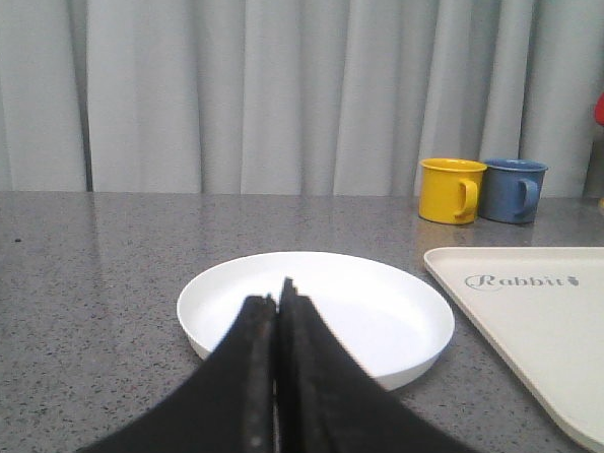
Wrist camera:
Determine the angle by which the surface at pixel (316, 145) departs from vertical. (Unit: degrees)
approx. 1°
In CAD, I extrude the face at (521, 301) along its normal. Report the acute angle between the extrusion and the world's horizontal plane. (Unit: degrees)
approx. 89°
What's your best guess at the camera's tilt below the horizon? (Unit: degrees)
approx. 17°
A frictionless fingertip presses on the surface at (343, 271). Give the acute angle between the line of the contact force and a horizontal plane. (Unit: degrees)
approx. 55°
